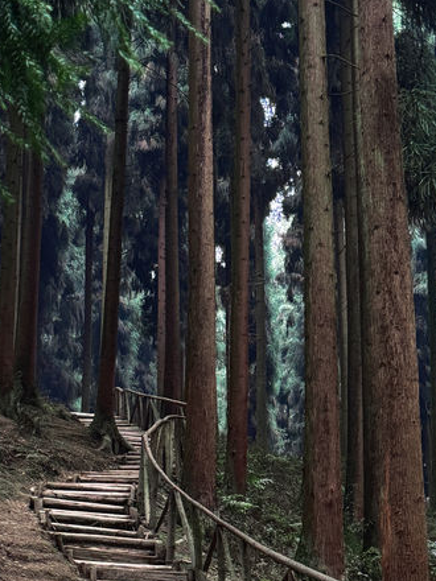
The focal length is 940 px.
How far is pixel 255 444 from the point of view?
22759 millimetres

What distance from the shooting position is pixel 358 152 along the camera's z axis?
48.0 feet

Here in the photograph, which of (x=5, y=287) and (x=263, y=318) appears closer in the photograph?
(x=5, y=287)

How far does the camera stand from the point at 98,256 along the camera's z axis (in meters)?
36.5

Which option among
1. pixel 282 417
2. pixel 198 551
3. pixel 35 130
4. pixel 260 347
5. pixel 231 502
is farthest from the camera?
pixel 282 417

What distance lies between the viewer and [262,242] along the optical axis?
84.4 feet

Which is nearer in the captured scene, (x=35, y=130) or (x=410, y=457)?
(x=35, y=130)

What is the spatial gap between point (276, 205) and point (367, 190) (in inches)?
1304

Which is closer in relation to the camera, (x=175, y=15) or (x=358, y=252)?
(x=175, y=15)

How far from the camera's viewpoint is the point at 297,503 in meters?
18.0

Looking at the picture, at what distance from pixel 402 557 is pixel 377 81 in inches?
166

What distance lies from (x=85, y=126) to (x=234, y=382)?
19404mm

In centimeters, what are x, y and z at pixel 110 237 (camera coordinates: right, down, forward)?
(-223, -110, 1952)

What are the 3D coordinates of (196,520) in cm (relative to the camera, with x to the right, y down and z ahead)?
(-26, 278, 1116)

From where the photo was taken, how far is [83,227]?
38.7 meters

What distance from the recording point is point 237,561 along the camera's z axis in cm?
1326

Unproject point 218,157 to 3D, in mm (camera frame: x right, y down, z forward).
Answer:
(18, -3368, 24129)

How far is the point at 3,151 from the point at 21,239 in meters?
7.73

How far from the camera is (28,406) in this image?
19115 millimetres

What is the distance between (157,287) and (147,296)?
10.2 feet

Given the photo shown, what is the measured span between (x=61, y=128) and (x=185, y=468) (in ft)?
51.9

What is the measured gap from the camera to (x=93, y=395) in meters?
34.9

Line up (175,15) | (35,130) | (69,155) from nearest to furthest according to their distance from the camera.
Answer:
(35,130) < (175,15) < (69,155)
